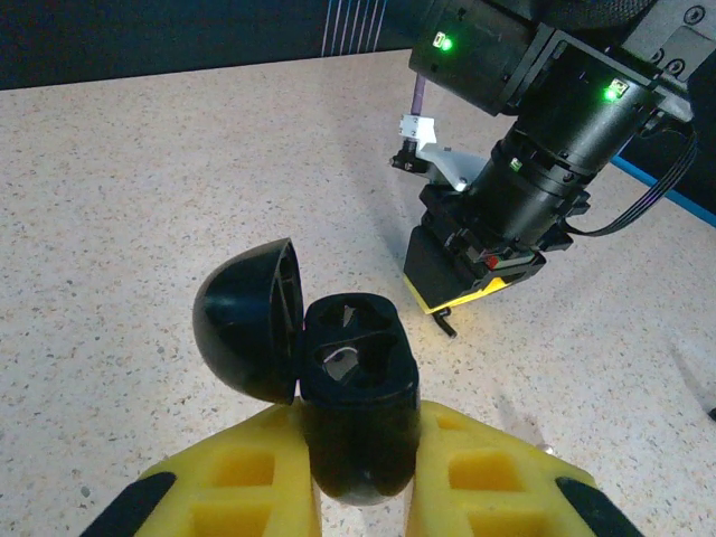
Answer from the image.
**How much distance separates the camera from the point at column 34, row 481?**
213 mm

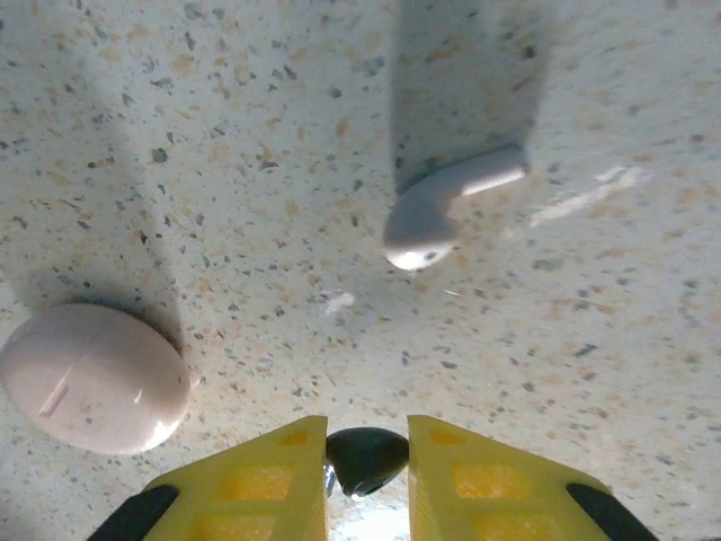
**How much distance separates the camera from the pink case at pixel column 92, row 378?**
109 mm

